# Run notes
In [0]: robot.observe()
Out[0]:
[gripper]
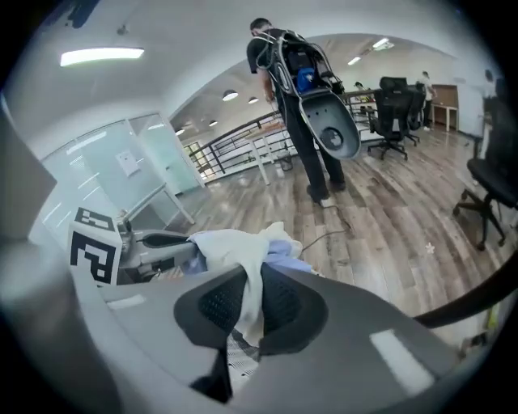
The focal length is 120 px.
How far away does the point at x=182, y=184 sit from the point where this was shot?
Maybe 3.27 meters.

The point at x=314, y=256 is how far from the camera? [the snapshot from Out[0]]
Roughly 0.75 meters.

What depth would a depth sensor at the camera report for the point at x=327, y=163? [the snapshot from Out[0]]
The point at x=327, y=163 sits about 1.07 meters away.

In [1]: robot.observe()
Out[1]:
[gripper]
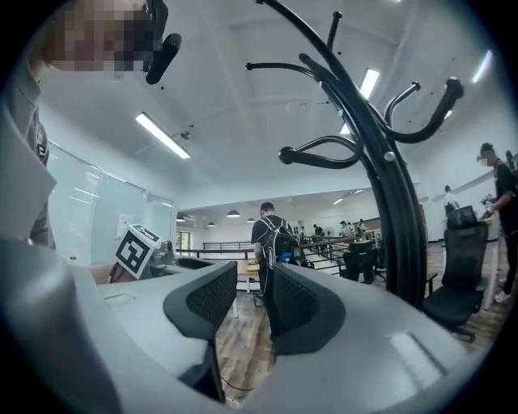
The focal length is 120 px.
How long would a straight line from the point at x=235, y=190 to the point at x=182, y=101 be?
Around 2.27 meters.

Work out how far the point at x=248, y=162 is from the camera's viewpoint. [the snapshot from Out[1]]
Close to 3.19 meters.

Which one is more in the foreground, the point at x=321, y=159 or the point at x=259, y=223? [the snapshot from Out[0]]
Should be the point at x=259, y=223.

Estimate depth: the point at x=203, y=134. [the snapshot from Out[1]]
That's 2.50 meters.

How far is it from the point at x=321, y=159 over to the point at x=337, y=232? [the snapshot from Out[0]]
I'd say 1.48 meters.

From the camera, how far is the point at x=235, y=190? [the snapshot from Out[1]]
That's 3.01 meters.

